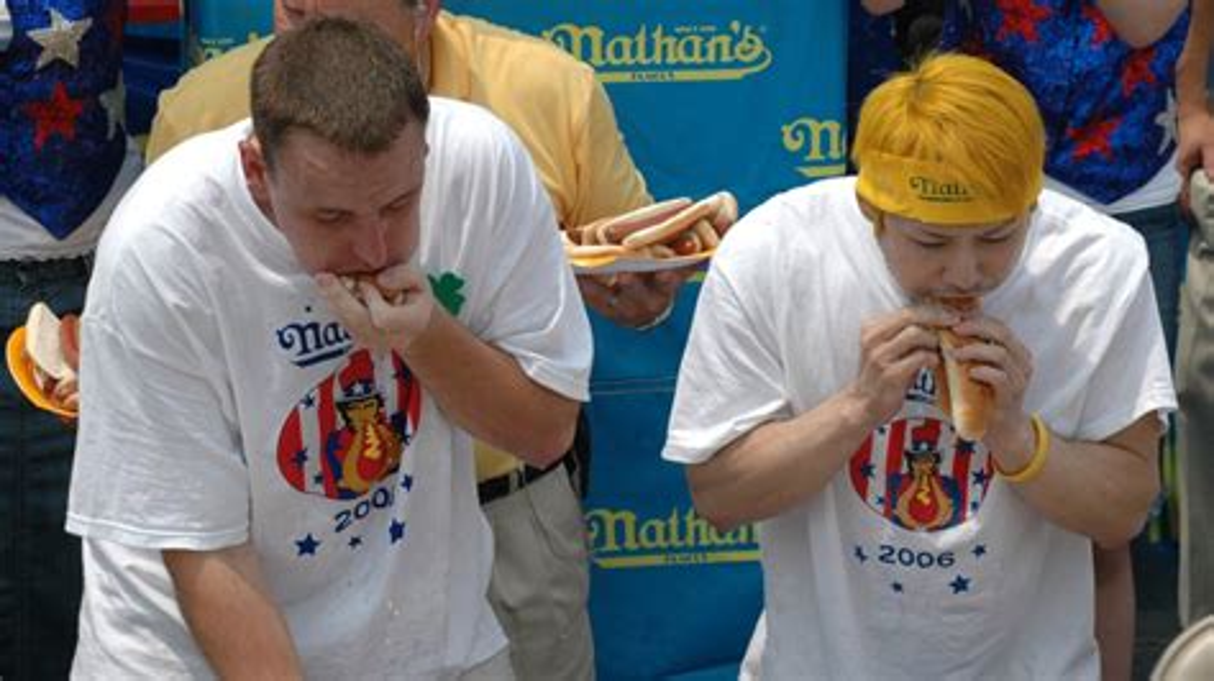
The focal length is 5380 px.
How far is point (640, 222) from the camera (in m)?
8.836
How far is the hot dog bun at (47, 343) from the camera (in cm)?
879.7
